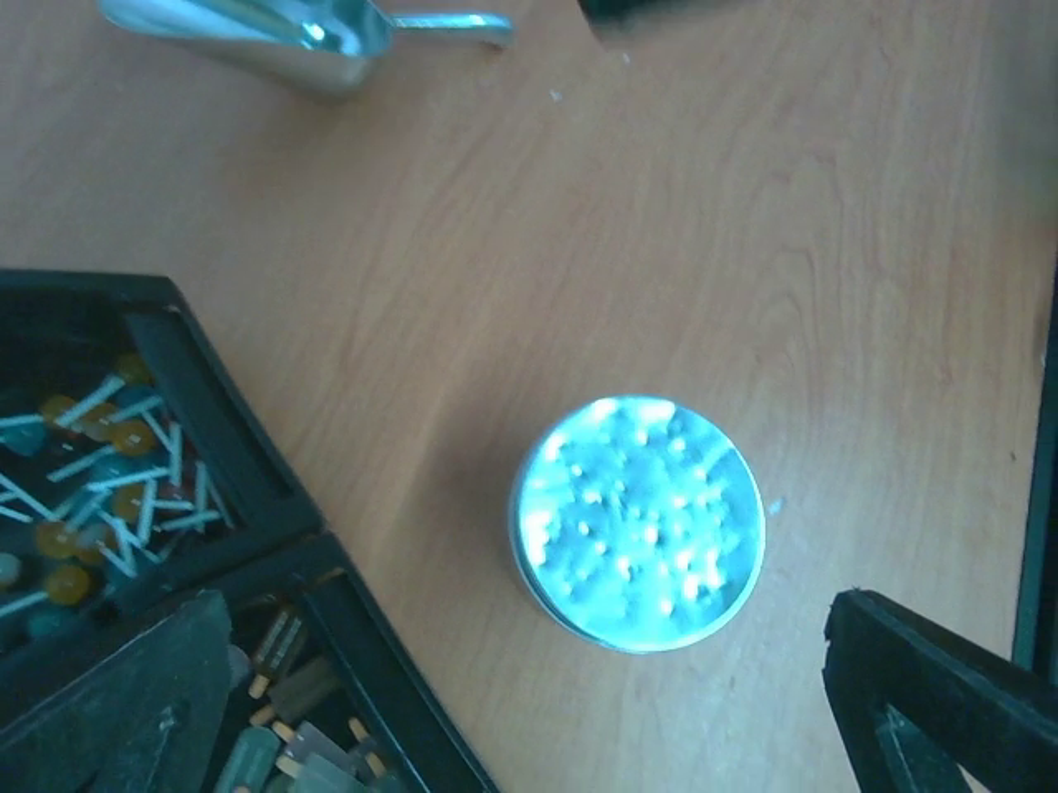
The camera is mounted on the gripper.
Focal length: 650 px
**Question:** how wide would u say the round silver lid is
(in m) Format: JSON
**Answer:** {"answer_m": 0.083}

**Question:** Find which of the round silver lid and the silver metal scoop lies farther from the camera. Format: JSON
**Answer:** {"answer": "silver metal scoop"}

